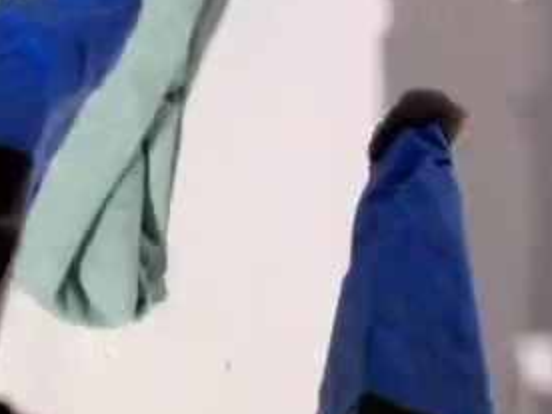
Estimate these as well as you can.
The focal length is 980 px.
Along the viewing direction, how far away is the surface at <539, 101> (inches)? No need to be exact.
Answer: 10 inches
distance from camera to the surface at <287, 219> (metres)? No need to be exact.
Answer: 0.30 metres
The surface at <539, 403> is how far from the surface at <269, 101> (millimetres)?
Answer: 119 millimetres
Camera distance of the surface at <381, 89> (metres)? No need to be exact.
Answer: 0.28 metres
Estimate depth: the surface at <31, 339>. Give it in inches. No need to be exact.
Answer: 15 inches
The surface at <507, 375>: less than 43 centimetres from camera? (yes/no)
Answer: yes
